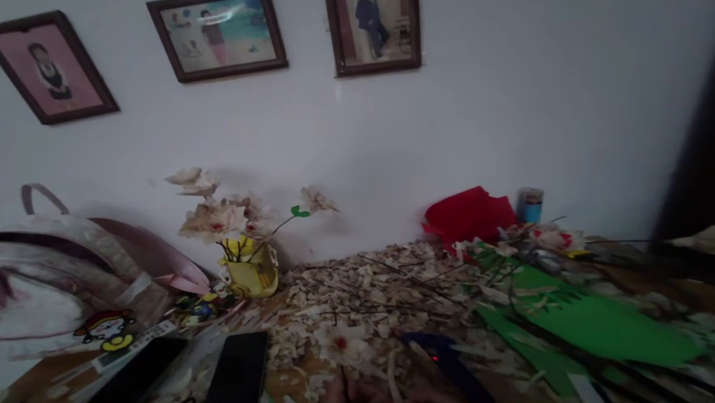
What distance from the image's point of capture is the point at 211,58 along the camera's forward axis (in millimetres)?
465

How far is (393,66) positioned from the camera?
519 millimetres

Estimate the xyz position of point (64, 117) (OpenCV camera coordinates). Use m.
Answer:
(-0.557, -0.214, 0.468)

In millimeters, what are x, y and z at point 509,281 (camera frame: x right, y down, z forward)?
(271, 194, 527)

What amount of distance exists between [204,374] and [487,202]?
0.678 meters

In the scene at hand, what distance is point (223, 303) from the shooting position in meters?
0.497

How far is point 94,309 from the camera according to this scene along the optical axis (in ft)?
1.257

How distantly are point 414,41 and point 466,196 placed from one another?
41.0 centimetres

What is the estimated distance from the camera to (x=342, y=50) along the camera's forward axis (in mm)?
495

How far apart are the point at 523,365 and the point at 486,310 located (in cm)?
10.4

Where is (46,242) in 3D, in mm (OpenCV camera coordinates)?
(-590, 102, 452)

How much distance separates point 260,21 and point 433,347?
0.701m

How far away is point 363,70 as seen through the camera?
1.676 feet

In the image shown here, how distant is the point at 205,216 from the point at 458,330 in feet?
1.433

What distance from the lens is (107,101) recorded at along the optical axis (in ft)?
1.551

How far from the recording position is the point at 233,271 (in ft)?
1.732

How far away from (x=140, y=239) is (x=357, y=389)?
58.6 cm

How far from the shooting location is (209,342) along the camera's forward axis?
435 mm
